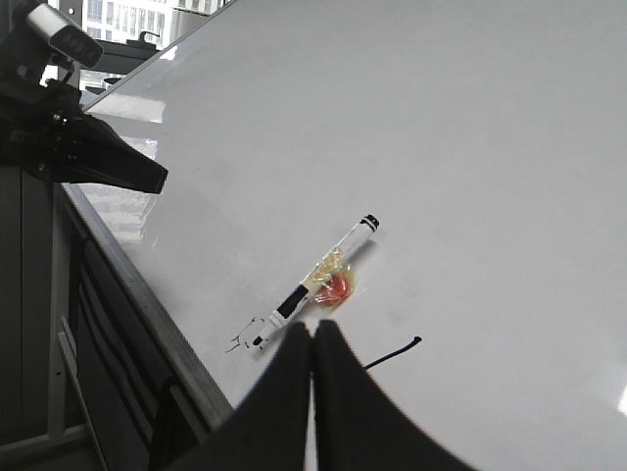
What's the z-distance of the point at (x=6, y=181) from the camera (cm)? Number only.
Answer:
93.2
Please tell me the depth of the point at (x=289, y=381) as seen from the camera. Answer in cm. Number only.
Answer:
8.4
Please give distance of the point at (x=197, y=310) from the point at (x=382, y=270). Answer in cm. Number only.
Answer:
17.7
what depth is the point at (x=197, y=310) at
Answer in cm. Number only.
Answer:
44.3
the depth at the point at (x=252, y=346) (cm)? Number only.
Answer:
39.2
Which is the more faraway one, the point at (x=352, y=289) or the point at (x=68, y=205)?
Answer:
point at (x=68, y=205)
